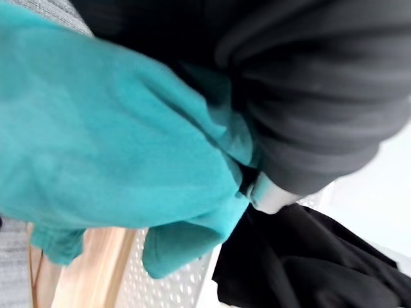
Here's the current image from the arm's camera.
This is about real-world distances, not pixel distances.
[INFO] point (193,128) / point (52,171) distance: 56 mm.
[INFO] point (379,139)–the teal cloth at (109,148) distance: 99 mm.
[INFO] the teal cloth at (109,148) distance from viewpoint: 77 mm.
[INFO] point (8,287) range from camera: 671 mm.
